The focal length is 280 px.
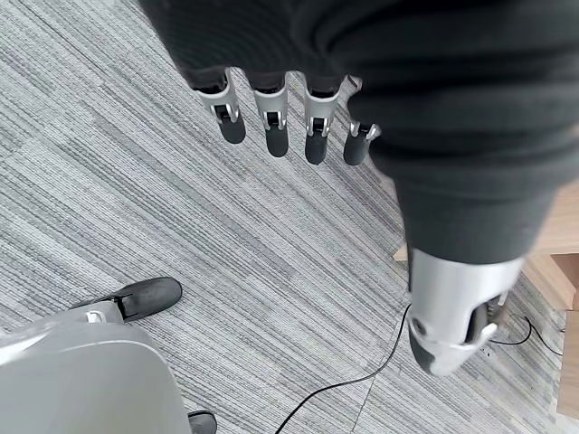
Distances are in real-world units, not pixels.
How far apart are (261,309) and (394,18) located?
638 mm

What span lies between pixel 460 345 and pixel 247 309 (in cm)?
57.5

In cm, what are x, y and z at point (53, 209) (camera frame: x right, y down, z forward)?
(-42.6, -4.0, 50.3)

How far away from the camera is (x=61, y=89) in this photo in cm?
52.2

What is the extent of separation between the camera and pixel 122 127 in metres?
0.559

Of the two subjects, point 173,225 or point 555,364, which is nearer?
point 173,225

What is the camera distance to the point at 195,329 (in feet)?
1.906

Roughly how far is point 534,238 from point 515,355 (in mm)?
1342

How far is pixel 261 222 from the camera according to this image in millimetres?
665

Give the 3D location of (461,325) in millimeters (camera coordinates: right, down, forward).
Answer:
(52, 29, 88)

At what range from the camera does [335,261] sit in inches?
29.23

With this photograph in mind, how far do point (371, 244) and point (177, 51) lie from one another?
773 mm

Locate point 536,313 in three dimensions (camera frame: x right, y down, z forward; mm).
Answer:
(990, 333, 1148)

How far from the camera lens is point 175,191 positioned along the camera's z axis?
590 millimetres

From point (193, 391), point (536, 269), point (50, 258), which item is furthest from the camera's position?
point (536, 269)

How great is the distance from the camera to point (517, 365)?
106.0 centimetres

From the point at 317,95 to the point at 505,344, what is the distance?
1270 mm

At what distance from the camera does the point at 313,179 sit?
739 millimetres

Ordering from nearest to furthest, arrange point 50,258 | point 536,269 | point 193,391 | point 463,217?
point 463,217, point 50,258, point 193,391, point 536,269

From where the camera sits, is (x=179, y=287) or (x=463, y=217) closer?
(x=463, y=217)

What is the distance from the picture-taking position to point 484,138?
0.169ft

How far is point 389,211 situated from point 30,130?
0.836m
